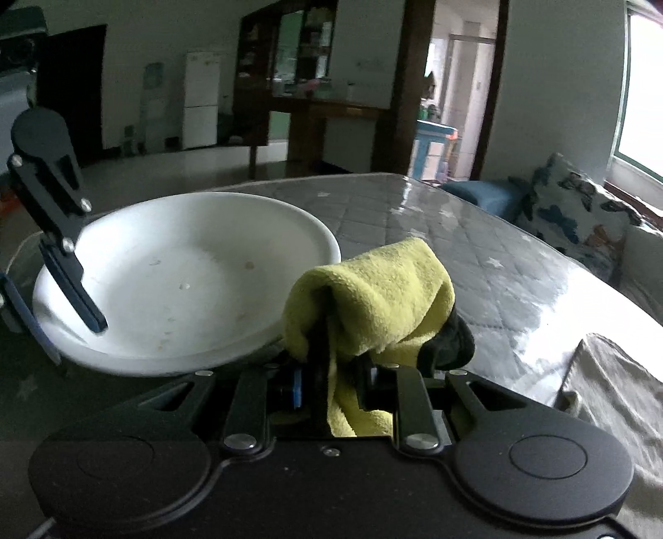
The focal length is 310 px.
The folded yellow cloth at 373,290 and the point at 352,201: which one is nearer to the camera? the folded yellow cloth at 373,290
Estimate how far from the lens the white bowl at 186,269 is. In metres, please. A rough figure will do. around 0.23 m
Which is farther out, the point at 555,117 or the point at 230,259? the point at 555,117
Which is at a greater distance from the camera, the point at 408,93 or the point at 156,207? the point at 408,93
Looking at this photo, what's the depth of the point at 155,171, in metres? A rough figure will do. around 2.85 m
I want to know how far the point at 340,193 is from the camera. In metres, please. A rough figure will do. around 0.46 m
